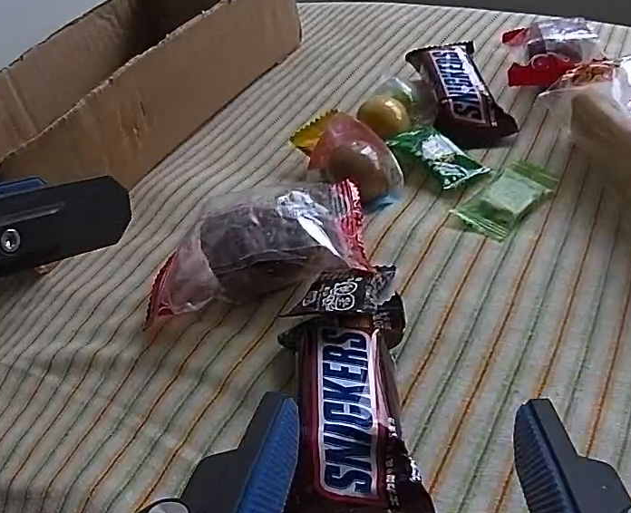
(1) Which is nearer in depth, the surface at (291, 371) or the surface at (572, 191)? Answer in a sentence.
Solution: In the comparison between the surface at (291, 371) and the surface at (572, 191), the closer to the camera is the surface at (291, 371).
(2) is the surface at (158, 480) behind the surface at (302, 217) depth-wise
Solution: No
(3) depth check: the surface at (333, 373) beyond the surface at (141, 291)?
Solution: No
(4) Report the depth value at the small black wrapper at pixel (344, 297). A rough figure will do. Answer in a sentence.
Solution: The distance between the lens and the small black wrapper at pixel (344, 297) is 17cm.
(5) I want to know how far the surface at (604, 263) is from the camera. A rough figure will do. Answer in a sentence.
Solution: The surface at (604, 263) is at a depth of 18cm.
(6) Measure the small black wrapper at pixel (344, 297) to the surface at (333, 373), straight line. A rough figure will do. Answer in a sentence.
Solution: The real-world distance between the small black wrapper at pixel (344, 297) and the surface at (333, 373) is approximately 3cm.
